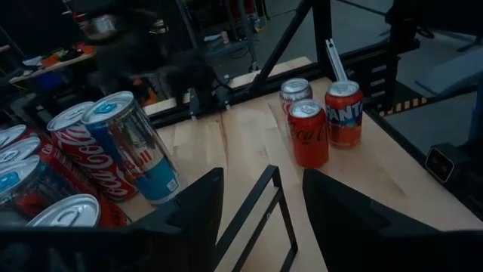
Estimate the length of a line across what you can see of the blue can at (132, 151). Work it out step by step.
Actual span ≈ 4.7 cm
Endpoints: (118, 162), (156, 133)
Span in pixels = √((156 − 118)² + (162 − 133)²) = 48 px
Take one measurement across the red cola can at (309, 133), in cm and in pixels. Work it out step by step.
Actual span ≈ 5.9 cm
Endpoints: (291, 135), (326, 132)
Span in pixels = √((326 − 291)² + (135 − 132)²) = 35 px
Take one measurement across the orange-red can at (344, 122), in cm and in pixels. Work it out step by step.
Actual span ≈ 12.5 cm
Endpoints: (344, 81), (344, 146)
Span in pixels = 146 − 81 = 65 px
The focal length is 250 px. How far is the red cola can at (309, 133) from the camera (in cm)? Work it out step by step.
Distance = focal length × actual span / span in pixels = 250 × 5.9 / 35 = 42.1 cm
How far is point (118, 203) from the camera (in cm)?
31.5
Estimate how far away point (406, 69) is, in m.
2.14
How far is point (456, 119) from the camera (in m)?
1.56
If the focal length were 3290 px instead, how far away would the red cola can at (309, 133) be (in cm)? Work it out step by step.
Distance = focal length × actual span / span in pixels = 3290 × 5.9 / 35 = 554.6 cm
